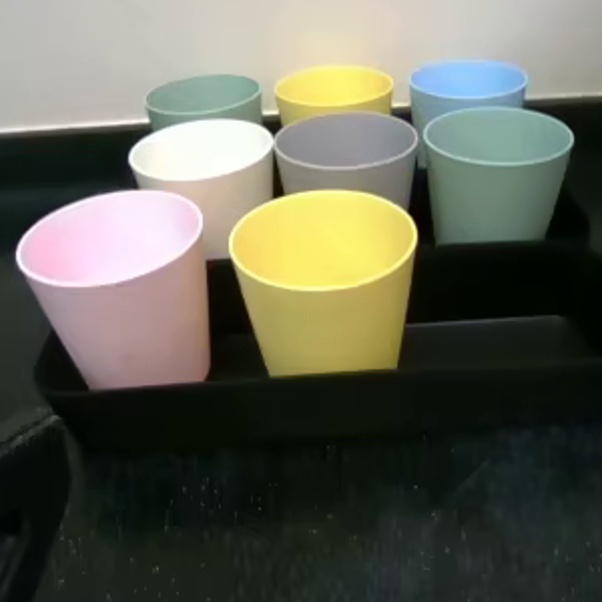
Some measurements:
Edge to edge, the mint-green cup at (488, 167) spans 0.066 m.
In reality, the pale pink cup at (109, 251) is 0.067 m wide.
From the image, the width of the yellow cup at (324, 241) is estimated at 0.066 m.
